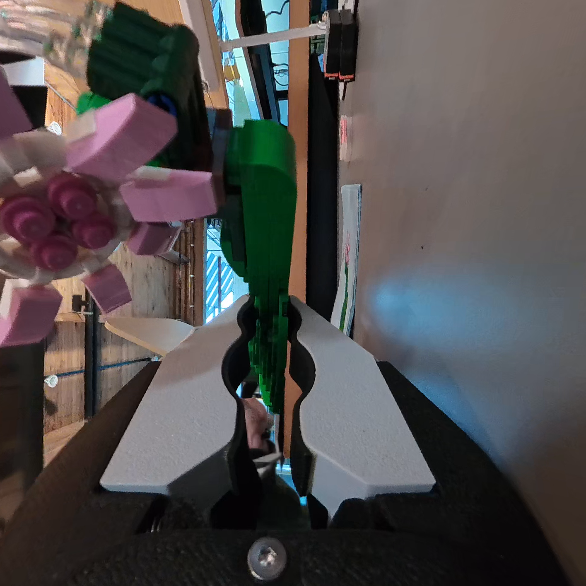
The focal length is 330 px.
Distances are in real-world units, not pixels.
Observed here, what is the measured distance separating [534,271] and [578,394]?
0.073 feet

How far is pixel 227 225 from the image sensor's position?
95mm

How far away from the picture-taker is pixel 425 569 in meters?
0.046

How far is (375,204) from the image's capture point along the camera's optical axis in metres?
0.218

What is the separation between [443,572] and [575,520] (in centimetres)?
2.2

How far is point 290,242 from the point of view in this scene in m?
0.095

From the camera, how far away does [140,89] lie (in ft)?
0.207

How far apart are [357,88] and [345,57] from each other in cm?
3.7

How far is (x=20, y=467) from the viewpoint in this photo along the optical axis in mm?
2014

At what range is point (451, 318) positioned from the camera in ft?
0.320

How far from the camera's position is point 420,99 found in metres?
0.134

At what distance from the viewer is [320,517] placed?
172mm

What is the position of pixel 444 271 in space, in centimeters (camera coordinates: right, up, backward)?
(4.4, 0.6, -10.4)

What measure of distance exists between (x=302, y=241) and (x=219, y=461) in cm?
47.3

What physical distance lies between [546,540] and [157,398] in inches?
3.21

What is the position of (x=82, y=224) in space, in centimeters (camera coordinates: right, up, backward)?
(-4.0, 1.3, -6.2)

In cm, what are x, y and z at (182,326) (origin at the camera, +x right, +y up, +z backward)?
(-27.3, -8.6, -78.7)
